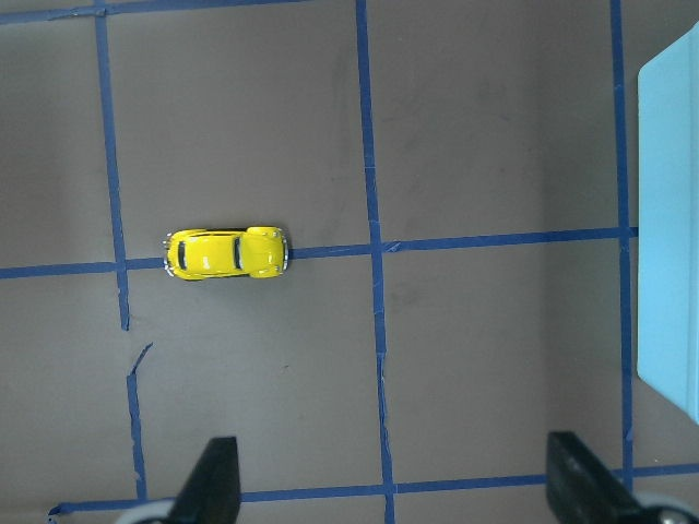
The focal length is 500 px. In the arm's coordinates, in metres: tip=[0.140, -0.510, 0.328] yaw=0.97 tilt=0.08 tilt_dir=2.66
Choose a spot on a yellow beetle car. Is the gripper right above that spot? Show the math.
Yellow beetle car: pixel (256, 251)
Where the gripper would land: (369, 318)
Error right in the image: about -0.100 m
Error up in the image: about 0.066 m
Image right, in the arm's axes = (cos(yaw), sin(yaw)) = (cos(0.97), sin(0.97)) = (0.565, 0.825)
Image up, in the arm's axes = (-sin(yaw), cos(yaw)) = (-0.825, 0.565)
Move = error right * image right + error up * image up = -0.100 * (0.565, 0.825) + 0.066 * (-0.825, 0.565) = (-0.111, -0.045) m
New position = tip + move = (0.140, -0.510) + (-0.111, -0.045) = (0.029, -0.555) m
Length of the move = sqrt((-0.111)^2 + (-0.045)^2) = 0.120 m
Lined up (within 0.02 m)? 0.120 >= 0.02, so no
